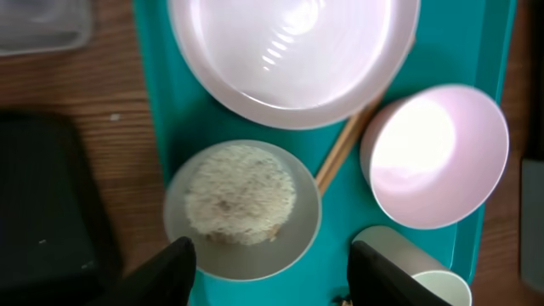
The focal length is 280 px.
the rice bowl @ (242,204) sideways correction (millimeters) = left: 27
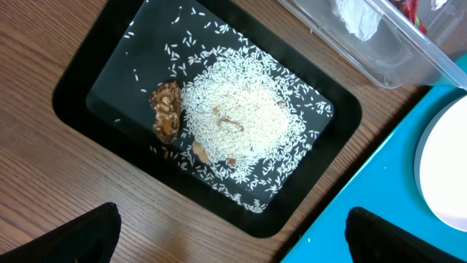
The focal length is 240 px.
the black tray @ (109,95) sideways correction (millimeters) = left: 137
